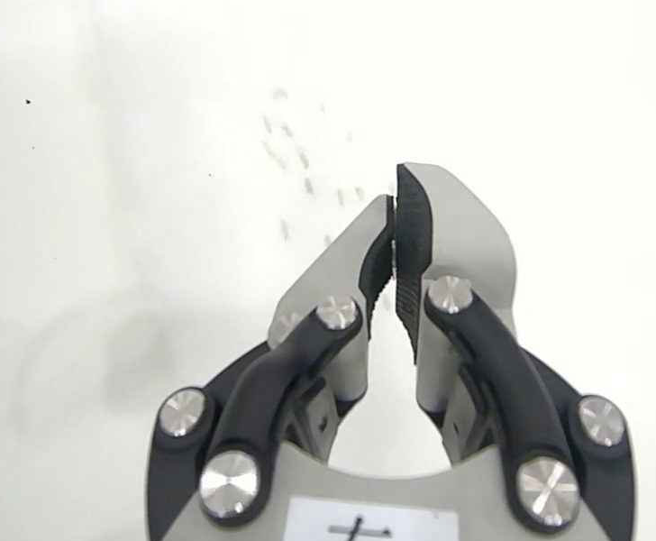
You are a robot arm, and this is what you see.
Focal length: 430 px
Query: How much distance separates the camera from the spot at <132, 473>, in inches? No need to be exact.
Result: about 8 inches
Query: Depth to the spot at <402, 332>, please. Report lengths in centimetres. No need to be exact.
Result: about 21 centimetres
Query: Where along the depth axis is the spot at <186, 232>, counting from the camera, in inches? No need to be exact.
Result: about 8 inches
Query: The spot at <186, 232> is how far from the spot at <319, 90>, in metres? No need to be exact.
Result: about 0.10 metres
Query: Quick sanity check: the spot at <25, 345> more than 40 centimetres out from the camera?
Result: no
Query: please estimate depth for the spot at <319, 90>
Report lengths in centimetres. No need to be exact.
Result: about 21 centimetres
